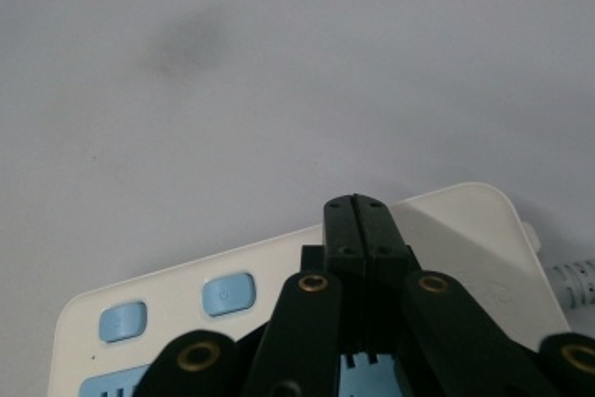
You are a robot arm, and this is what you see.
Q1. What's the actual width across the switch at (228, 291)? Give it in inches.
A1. ~0.5 in

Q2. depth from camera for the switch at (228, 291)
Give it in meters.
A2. ~0.119 m

